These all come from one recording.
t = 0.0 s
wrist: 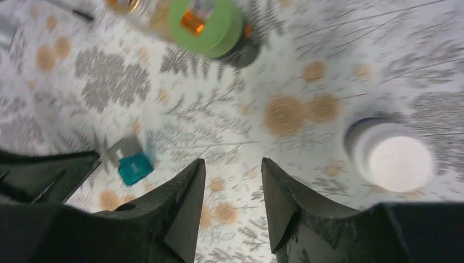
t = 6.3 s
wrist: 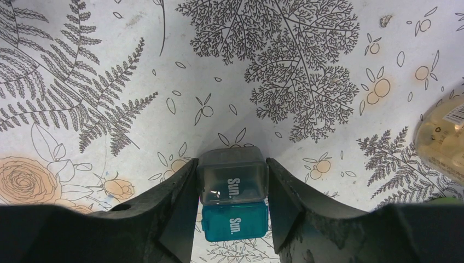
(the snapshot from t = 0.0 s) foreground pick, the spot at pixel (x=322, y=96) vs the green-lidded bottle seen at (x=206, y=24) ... green-lidded bottle seen at (x=206, y=24)
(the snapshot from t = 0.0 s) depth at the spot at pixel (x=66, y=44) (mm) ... 339
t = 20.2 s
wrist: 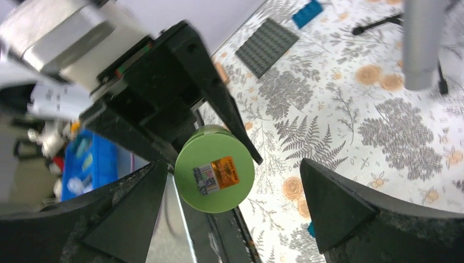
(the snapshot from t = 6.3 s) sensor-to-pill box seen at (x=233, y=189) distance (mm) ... 133
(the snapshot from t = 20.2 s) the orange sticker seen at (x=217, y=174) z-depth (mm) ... 142
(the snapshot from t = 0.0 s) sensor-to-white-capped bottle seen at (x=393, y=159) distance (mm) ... 156
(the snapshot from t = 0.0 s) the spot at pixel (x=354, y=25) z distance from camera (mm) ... 228
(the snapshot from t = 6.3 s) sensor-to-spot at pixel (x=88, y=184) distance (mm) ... 152
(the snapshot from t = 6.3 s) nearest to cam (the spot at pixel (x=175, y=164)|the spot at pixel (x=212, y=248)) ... spot at pixel (x=175, y=164)
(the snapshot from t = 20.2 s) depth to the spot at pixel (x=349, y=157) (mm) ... 382
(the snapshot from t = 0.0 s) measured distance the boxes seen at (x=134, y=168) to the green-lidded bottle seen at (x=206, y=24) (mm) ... 210
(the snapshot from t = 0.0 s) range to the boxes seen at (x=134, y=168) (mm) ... 298
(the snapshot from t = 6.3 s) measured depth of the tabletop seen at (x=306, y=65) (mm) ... 132
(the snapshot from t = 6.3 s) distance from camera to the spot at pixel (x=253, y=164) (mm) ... 130
